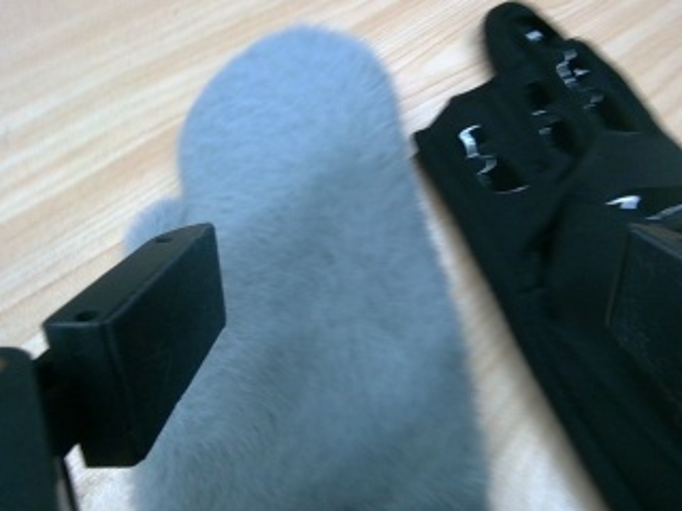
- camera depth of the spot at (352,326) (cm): 15.6
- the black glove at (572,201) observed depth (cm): 15.1
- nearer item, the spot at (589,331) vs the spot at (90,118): spot at (589,331)
